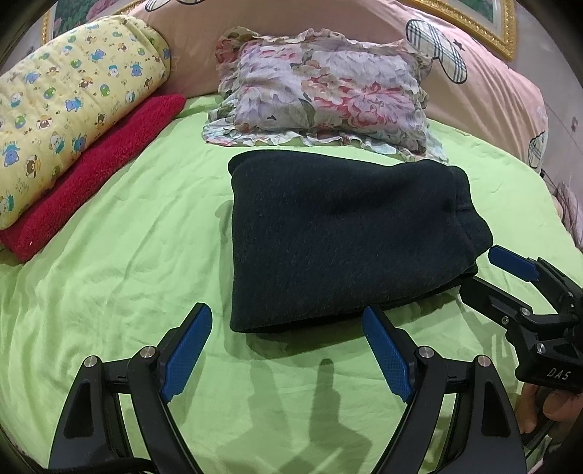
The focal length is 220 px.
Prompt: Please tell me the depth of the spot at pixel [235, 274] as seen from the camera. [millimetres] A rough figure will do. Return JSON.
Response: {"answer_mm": 138}

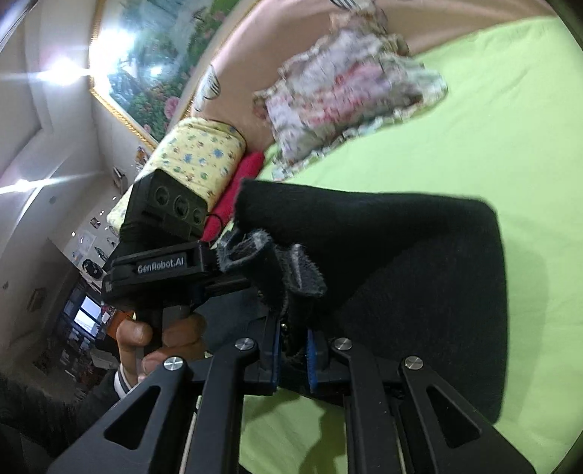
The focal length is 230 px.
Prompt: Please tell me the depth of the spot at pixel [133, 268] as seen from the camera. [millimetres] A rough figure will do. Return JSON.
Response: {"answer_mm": 113}

